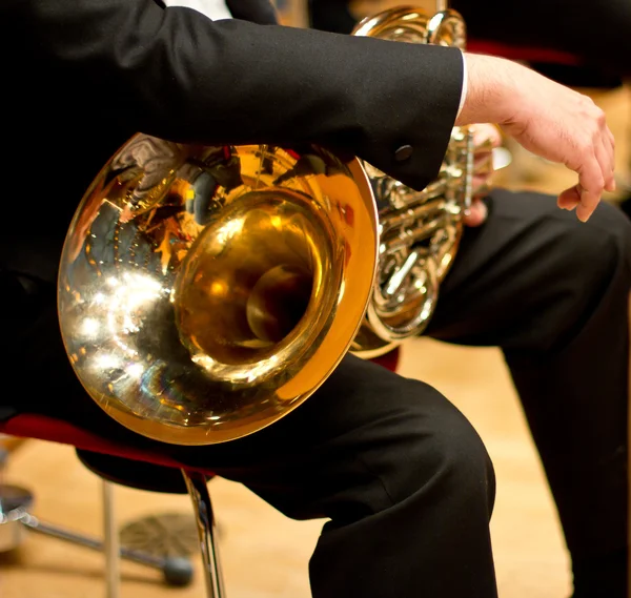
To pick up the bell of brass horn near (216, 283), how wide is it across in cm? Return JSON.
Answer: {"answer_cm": 30}
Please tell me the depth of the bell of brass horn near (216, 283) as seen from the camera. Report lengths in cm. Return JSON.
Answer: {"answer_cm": 127}
